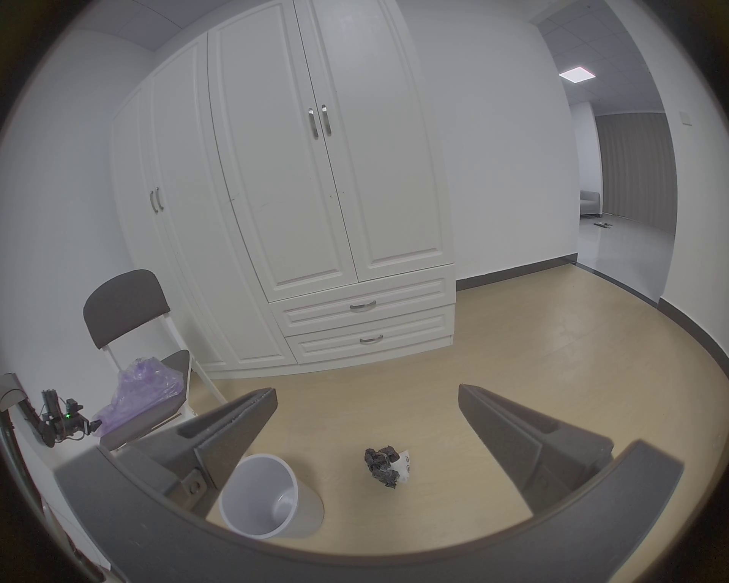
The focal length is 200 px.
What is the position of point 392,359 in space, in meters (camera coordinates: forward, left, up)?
(0.964, -0.142, -0.339)

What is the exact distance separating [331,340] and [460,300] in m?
0.94

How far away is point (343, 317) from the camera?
83.1cm

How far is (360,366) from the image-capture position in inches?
38.14

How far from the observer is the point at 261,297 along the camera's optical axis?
0.79 meters

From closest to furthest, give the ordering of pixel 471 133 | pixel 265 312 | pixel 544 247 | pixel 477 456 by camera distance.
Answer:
pixel 477 456
pixel 265 312
pixel 471 133
pixel 544 247

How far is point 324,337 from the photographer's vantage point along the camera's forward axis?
883 millimetres

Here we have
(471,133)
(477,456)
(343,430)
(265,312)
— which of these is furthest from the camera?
(471,133)

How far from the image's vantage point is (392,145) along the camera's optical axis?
1.872 feet

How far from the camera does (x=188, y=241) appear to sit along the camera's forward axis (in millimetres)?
659

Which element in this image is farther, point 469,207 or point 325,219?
point 469,207

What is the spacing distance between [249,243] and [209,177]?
0.31m

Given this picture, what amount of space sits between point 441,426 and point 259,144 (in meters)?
1.19

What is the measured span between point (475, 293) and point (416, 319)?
2.527ft

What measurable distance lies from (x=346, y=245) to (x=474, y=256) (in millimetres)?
1066

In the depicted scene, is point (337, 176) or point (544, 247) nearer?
point (337, 176)

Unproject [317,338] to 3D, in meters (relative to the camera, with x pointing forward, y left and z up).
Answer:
(0.883, 0.220, -0.213)

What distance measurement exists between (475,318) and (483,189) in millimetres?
866

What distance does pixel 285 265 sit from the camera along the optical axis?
73.4 cm

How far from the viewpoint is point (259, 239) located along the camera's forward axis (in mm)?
686

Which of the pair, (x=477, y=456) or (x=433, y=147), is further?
(x=433, y=147)

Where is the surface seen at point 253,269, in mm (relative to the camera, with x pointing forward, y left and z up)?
(733, 451, 93)

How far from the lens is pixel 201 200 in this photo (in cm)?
59.8
